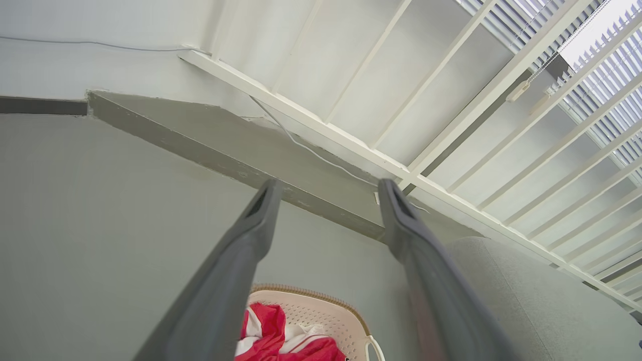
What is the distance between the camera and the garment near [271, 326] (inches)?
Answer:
18.2 inches.
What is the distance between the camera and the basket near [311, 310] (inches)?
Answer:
20.1 inches.
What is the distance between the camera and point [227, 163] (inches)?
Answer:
29.2 inches.
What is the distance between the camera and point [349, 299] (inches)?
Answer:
26.5 inches.
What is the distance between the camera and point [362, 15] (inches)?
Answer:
32.9 inches.
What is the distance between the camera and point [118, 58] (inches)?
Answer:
23.6 inches.
